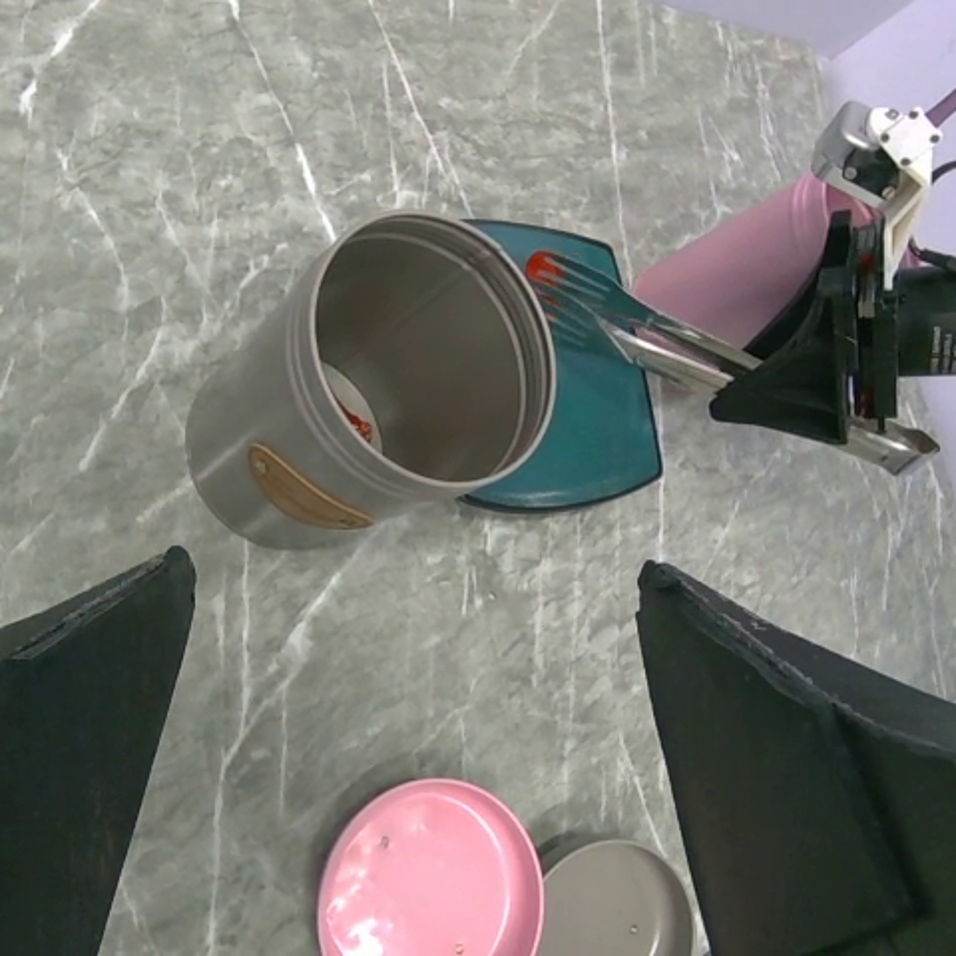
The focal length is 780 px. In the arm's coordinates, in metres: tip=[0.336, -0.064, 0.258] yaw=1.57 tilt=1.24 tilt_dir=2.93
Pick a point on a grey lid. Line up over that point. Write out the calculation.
Grey lid: at (616, 901)
Where the gripper would land: (148, 656)
Gap right in the picture ≈ 0.268 m
Gap up in the picture ≈ -0.123 m
Picture right, in the arm's axes = (cos(yaw), sin(yaw)) = (cos(1.57), sin(1.57)) = (0.001, 1.000)
Picture up, in the arm's axes = (-sin(yaw), cos(yaw)) = (-1.000, 0.001)
Move = gap right × picture right + gap up × picture up = 0.268 × (0.001, 1.000) + (-0.123) × (-1.000, 0.001) = (0.123, 0.268) m
Goal = tip + move = (0.336, -0.064) + (0.123, 0.268) = (0.459, 0.204) m
Length of the move = √(0.123² + 0.268²) = 0.295 m
Lined up before the move (within 0.02 m)? 0.295 ≥ 0.02, so no
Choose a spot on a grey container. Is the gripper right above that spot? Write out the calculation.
Grey container: at (413, 319)
Where the gripper would land: (148, 656)
Gap right in the picture ≈ 0.081 m
Gap up in the picture ≈ 0.150 m
Picture right, in the arm's axes = (cos(yaw), sin(yaw)) = (cos(1.57), sin(1.57)) = (0.001, 1.000)
Picture up, in the arm's axes = (-sin(yaw), cos(yaw)) = (-1.000, 0.001)
Move = gap right × picture right + gap up × picture up = 0.081 × (0.001, 1.000) + 0.150 × (-1.000, 0.001) = (-0.150, 0.081) m
Goal = tip + move = (0.336, -0.064) + (-0.150, 0.081) = (0.186, 0.017) m
Length of the move = √((-0.150)² + 0.081²) = 0.170 m
Lined up (within 0.02 m)? 0.170 ≥ 0.02, so no
